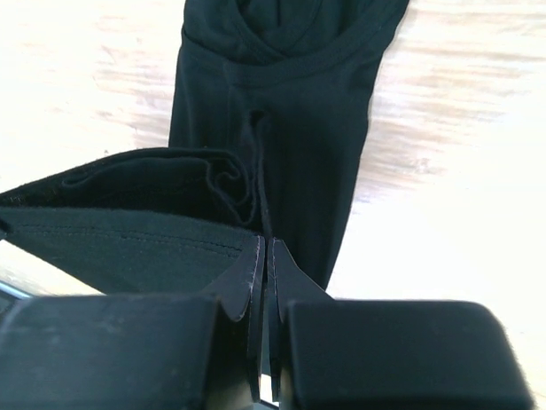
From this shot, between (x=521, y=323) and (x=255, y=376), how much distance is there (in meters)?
0.240

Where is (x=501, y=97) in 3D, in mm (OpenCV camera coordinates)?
(138, -65, 207)

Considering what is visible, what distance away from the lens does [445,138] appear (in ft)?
0.735

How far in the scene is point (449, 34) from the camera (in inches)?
8.23

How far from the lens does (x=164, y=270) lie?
18.1cm

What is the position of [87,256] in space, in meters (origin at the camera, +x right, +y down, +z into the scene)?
(-0.098, 0.027, 0.182)

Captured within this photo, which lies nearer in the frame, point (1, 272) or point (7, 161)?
point (7, 161)

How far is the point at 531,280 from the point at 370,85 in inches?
6.54

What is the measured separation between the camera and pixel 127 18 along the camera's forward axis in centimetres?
29.4

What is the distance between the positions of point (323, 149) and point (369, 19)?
0.087m

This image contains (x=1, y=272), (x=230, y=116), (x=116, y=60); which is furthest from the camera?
(x=1, y=272)

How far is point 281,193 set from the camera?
26.8cm

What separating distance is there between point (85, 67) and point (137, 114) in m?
0.072

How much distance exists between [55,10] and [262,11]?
218mm

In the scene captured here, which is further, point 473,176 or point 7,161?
point 7,161

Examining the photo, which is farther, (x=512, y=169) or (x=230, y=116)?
(x=230, y=116)

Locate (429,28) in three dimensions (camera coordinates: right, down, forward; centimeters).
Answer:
(9.7, -10.9, 21.2)

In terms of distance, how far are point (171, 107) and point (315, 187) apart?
14.5 cm

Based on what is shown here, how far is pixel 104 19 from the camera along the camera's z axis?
0.995 feet

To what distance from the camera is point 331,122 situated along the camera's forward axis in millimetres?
242

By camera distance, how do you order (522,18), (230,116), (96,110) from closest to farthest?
(522,18), (230,116), (96,110)

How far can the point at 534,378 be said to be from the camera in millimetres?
240

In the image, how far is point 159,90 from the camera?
0.982 feet
